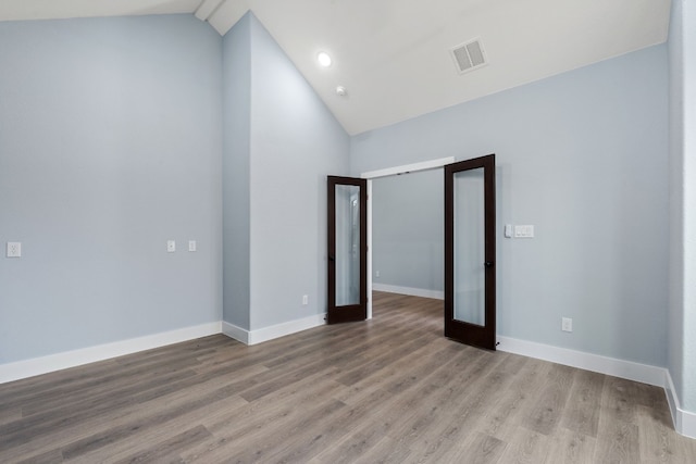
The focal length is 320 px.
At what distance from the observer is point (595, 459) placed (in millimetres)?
1748

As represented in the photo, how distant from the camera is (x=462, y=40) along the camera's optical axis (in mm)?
3152

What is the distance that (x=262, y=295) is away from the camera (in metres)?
3.74

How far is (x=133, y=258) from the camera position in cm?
332

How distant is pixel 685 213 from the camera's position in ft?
6.34

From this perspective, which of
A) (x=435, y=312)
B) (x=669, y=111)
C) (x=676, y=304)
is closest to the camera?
(x=676, y=304)

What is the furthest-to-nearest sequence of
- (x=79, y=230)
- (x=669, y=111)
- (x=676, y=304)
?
(x=79, y=230)
(x=669, y=111)
(x=676, y=304)

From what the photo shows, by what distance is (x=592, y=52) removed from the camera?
2.85 meters

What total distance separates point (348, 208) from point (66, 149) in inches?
128

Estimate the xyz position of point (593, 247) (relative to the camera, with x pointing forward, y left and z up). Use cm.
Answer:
(290, -226, -14)

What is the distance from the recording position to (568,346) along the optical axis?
303 centimetres

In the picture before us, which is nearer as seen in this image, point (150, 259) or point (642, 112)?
point (642, 112)

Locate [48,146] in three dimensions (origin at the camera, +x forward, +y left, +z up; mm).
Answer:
(2844, 2701, 775)

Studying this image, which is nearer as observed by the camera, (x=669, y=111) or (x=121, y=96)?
(x=669, y=111)

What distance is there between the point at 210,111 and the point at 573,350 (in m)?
4.78

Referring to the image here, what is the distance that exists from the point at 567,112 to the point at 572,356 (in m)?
2.34

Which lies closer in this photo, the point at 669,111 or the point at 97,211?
the point at 669,111

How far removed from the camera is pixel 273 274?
3.86m

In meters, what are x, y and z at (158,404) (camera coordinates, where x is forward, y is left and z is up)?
(2.32, 1.39, -1.27)

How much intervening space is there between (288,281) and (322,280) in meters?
0.59

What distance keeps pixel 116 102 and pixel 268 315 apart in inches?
110

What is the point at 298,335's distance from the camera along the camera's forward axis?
13.0ft

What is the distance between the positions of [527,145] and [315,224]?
8.83ft
